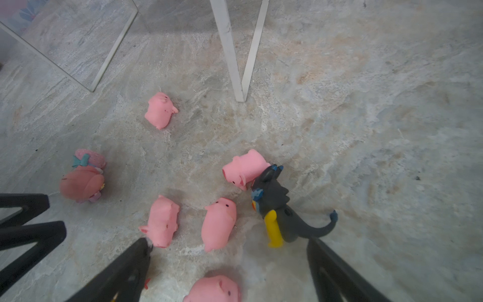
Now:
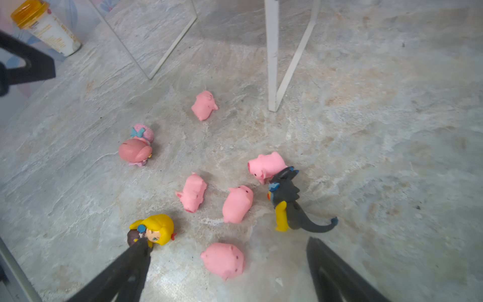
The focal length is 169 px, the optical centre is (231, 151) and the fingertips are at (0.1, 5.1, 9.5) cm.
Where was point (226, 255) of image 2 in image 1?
[214, 296]
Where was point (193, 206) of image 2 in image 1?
[164, 240]
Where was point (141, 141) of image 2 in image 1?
[88, 170]
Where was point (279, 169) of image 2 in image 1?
[260, 170]
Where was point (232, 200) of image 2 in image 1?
[211, 221]
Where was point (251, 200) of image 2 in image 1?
[235, 215]
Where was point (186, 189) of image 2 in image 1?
[151, 221]
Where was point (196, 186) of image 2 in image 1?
[164, 213]
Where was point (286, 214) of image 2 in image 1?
[278, 225]
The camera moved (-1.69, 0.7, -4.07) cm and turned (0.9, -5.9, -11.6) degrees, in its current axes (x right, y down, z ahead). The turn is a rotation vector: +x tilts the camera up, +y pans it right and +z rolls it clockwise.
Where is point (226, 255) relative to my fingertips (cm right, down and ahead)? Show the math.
Match in image 1: (214, 296)
Lens distortion: small
Corrected for the turn = (214, 296) rotated by (-0.9, 5.9, 11.6) degrees = (202, 294)
Shift in y = 294 - 255 = 39 px
Pixels from centre = 294 - 151 = 143 px
Depth = (focal length * move down - pixels from centre * move ahead) / shift = (169 * 0.7 - 143 * (-4.07)) / 39 = (118.3 - (-582.01)) / 39 = 700.31 / 39 = 18.0 cm
Right of the camera ~ -0.5 cm
Down from the camera ~ 10.4 cm
Offset = (right, down, depth) - fingertips = (-0.5, 10.4, 18.0) - (0.1, 5.1, 9.5) = (-0.6, 5.3, 8.5) cm
Would closing now pinch that exact spot? no
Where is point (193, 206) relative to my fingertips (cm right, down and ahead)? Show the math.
Match in image 1: (164, 240)
Lens distortion: small
Corrected for the turn = (164, 240) rotated by (-0.9, 5.9, 11.6) degrees = (167, 227)
Shift in x = 167 - 193 = -26 px
Pixels from centre = 167 - 231 = -64 px
Depth = (focal length * move right - pixels from centre * move ahead) / shift = (169 * (-1.69) - (-64) * (-4.07)) / (-26) = (-285.61 - 260.48) / (-26) = -546.09 / (-26) = 21.0 cm
Right of the camera ~ -4.7 cm
Down from the camera ~ 6.4 cm
Offset = (right, down, depth) - fingertips = (-4.7, 6.4, 21.0) - (0.1, 5.1, 9.5) = (-4.8, 1.3, 11.5) cm
Would closing now pinch that exact spot? no
